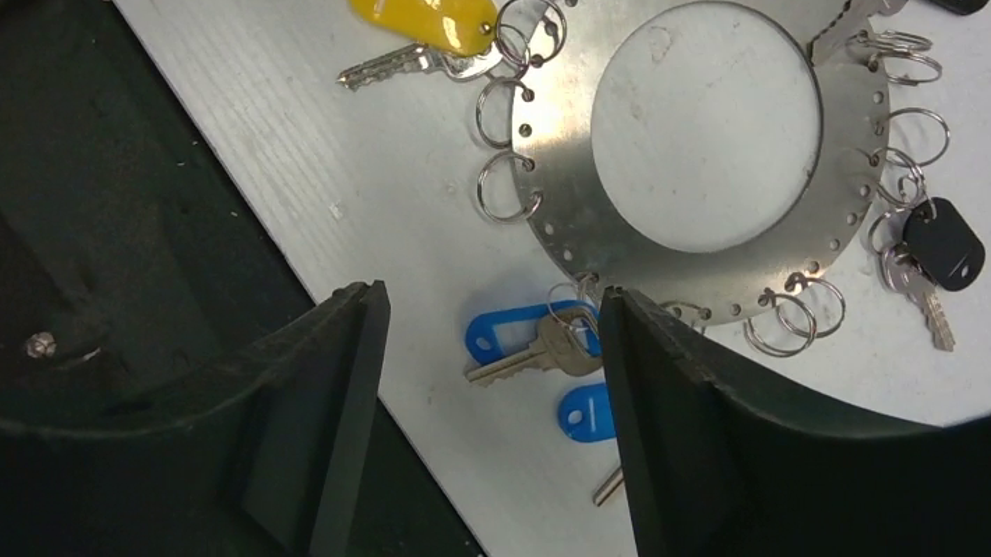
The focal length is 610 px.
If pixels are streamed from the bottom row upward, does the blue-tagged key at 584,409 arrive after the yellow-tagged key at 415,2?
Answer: no
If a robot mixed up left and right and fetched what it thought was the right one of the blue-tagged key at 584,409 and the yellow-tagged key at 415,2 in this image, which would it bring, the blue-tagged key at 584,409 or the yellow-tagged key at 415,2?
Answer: the yellow-tagged key
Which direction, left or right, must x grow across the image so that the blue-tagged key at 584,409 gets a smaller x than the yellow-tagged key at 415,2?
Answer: left
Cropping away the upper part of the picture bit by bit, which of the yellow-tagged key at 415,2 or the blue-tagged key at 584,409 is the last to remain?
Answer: the blue-tagged key
